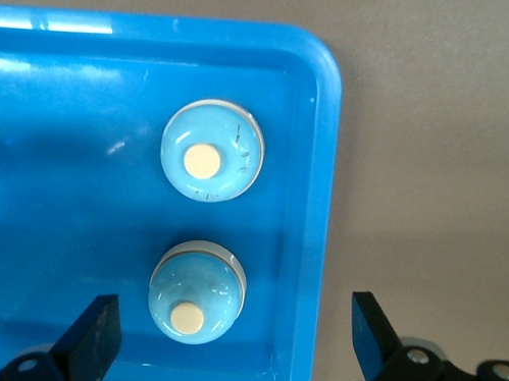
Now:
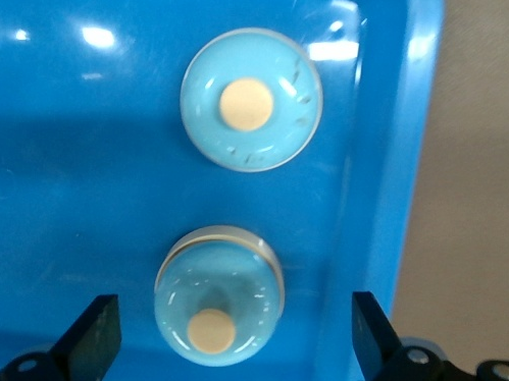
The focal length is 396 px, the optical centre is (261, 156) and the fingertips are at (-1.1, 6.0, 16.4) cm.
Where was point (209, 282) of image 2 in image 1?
[185, 283]
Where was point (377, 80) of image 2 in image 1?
[302, 133]
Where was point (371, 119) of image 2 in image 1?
[300, 161]
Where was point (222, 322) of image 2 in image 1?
[195, 311]
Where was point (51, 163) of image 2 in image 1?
[71, 199]
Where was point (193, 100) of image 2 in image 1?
[168, 155]
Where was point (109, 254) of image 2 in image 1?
[115, 262]
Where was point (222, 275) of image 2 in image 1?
[194, 278]
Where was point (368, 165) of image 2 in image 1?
[298, 195]
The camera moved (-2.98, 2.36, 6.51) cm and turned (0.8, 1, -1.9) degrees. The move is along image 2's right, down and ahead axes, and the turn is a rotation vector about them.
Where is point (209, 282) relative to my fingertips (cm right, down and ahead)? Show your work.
Same point in image 1: (185, 283)
Lens distortion: small
With the camera's turn undone = (185, 283) rotated by (-0.8, -1, 1.9) degrees = (173, 287)
Shift in x = 173 - 209 = -36 px
Pixels from centre = 173 - 261 = -88 px
Depth = (focal length * move right - pixels from centre * move ahead) / shift = (396 * (-2.98) - (-88) * 6.51) / (-36) = (-1180.08 - (-572.88)) / (-36) = -607.2 / (-36) = 16.9 cm
Right of the camera = (x - centre x) * depth / focal length = (209 - 261) * 16.9 / 396 = -2.2 cm
Down from the camera = (y - centre y) * depth / focal length = (282 - 156) * 16.9 / 396 = 5.4 cm
From the fingertips = (right, down, depth) - fingertips = (-2.2, 5.4, 16.9) - (-1.1, 6.0, 16.4) = (-1.1, -0.6, 0.5) cm
Between the fingers? maybe
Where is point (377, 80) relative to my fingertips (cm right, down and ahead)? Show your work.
Same point in image 1: (302, 133)
Lens distortion: small
With the camera's turn undone = (302, 133) rotated by (-0.8, -1, 1.9) degrees = (296, 140)
Shift in x = 296 - 377 = -81 px
Pixels from centre = 296 - 261 = 35 px
Depth = (focal length * move right - pixels from centre * move ahead) / shift = (396 * (-2.98) - 35 * 6.51) / (-81) = (-1180.08 - 227.85) / (-81) = -1407.93 / (-81) = 17.4 cm
Right of the camera = (x - centre x) * depth / focal length = (377 - 261) * 17.4 / 396 = 5.1 cm
Down from the camera = (y - centre y) * depth / focal length = (80 - 156) * 17.4 / 396 = -3.3 cm
From the fingertips = (right, down, depth) - fingertips = (5.1, -3.3, 17.4) - (-1.1, 6.0, 16.4) = (6.2, -9.3, 1.0) cm
Between the fingers? no
